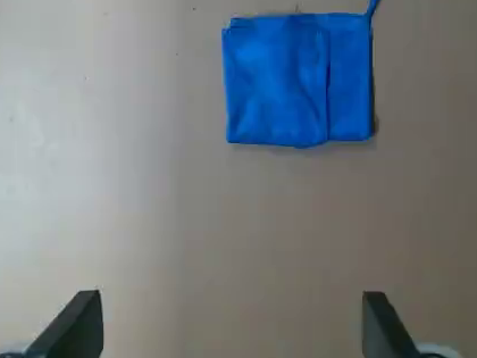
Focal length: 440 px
How much does the wrist need to advance for the fingertips to be even with the small bright blue dishcloth at (x=296, y=71)? Give it in mm. A rough figure will do. Reply in plain English. Answer: The small bright blue dishcloth at (x=296, y=71) is 362 mm ahead.
Gripper needs to face the small bright blue dishcloth at (x=296, y=71). What's the shift across and up/down? Give it in mm. A rough figure will do. Reply in plain English. Answer: Roughly 50 mm to the right and 94 mm up.
